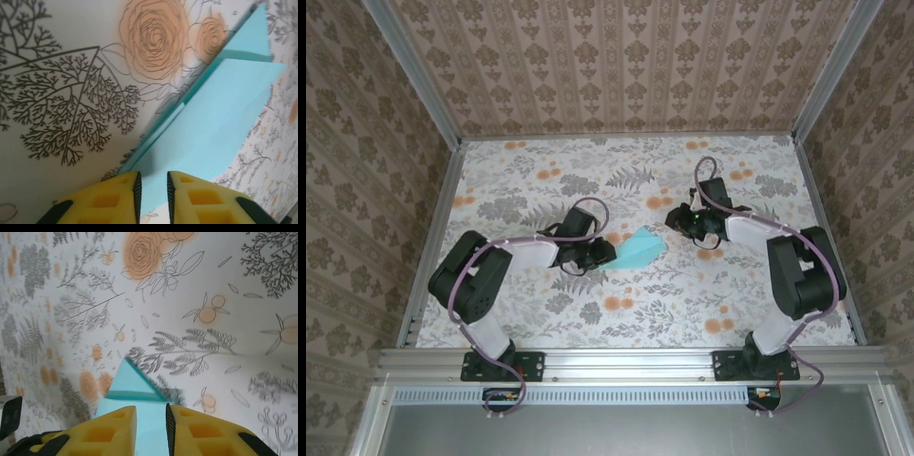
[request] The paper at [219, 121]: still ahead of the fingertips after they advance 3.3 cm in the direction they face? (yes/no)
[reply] Yes
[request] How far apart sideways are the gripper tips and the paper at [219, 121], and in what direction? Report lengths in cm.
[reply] right: 4.8
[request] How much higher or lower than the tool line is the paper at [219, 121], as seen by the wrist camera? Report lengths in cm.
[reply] up: 0.8
